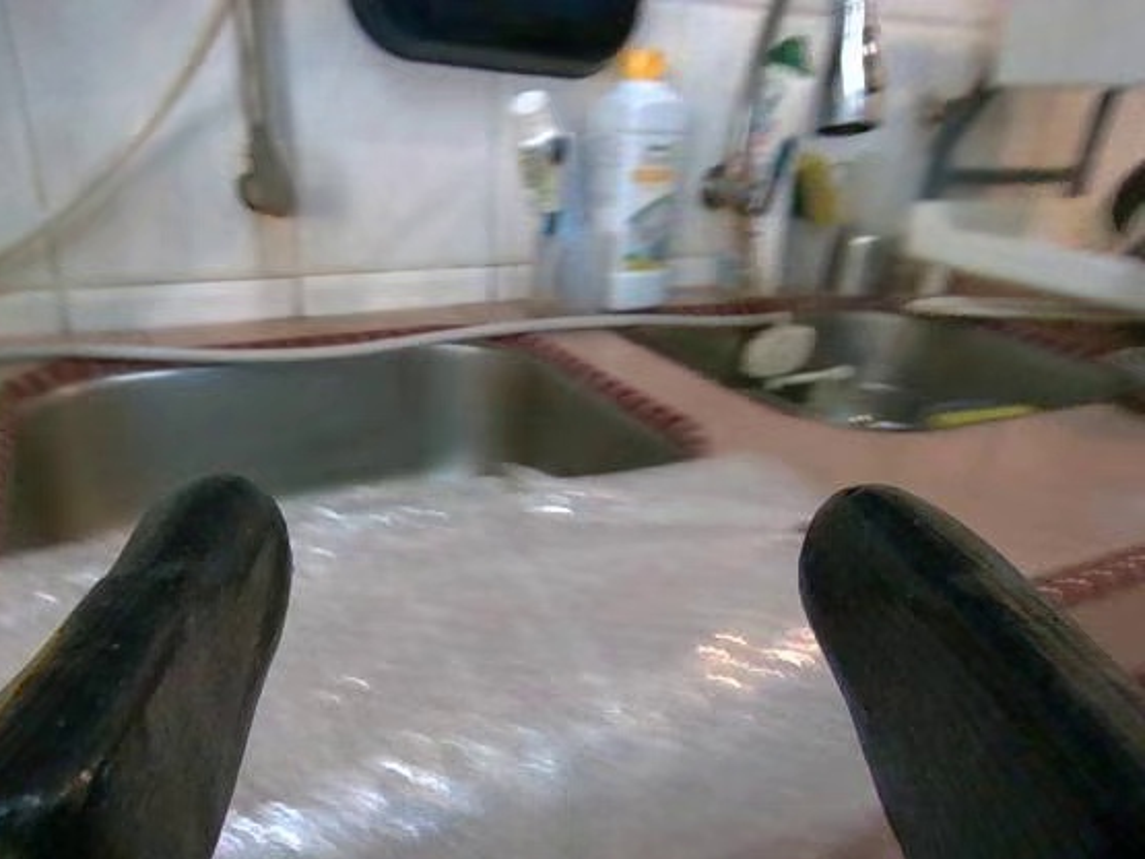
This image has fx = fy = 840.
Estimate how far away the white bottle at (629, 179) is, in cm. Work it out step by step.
True span ≈ 8.2 cm
Edge pixels: (591, 178), (679, 181)
Span in pixels = sqrt((679 - 591)^2 + (181 - 178)^2) = 88 px
Distance = focal length * true span / span in pixels = 840 * 8.2 / 88 = 78.3 cm
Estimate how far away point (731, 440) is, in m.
0.518
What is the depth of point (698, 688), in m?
0.291
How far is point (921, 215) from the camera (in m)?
0.899
